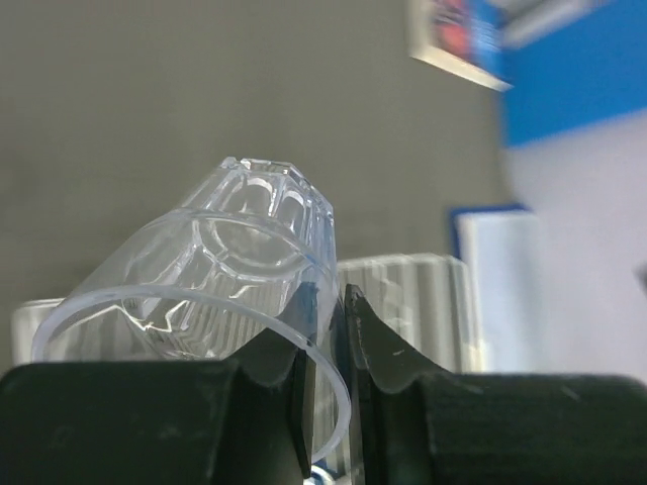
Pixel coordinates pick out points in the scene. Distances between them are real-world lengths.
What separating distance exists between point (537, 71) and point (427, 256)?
41.8 cm

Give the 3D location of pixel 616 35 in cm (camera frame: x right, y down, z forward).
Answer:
(45.3, -32.7, 61.6)

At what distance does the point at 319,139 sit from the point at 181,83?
0.178 meters

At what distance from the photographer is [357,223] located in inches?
21.37

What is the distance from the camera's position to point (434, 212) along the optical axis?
63.1cm

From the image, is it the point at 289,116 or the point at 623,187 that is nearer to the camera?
the point at 289,116

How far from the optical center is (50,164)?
1.147 feet

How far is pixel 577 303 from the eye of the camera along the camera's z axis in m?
0.729

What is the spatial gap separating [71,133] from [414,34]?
1.689 ft

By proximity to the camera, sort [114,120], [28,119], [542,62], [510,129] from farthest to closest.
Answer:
[510,129] > [542,62] > [114,120] > [28,119]

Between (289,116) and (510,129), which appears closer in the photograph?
(289,116)

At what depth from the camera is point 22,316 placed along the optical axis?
334 mm

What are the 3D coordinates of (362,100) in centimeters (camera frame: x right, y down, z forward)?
(4.8, -20.2, 55.9)

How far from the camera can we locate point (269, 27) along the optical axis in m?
0.480

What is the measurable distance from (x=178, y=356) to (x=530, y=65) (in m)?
0.808

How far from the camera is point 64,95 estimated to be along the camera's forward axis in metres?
0.358

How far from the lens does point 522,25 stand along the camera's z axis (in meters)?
0.733

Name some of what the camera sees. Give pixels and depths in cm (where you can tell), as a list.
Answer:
- clear tumbler [223,253]
- book [454,35]: 64.5 cm
